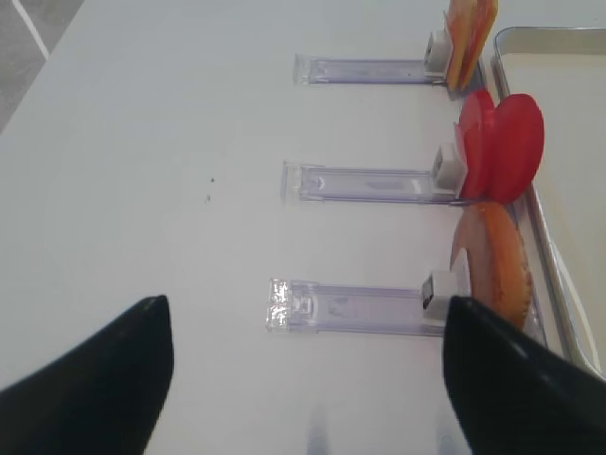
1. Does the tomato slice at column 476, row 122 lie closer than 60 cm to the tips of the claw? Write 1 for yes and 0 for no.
1
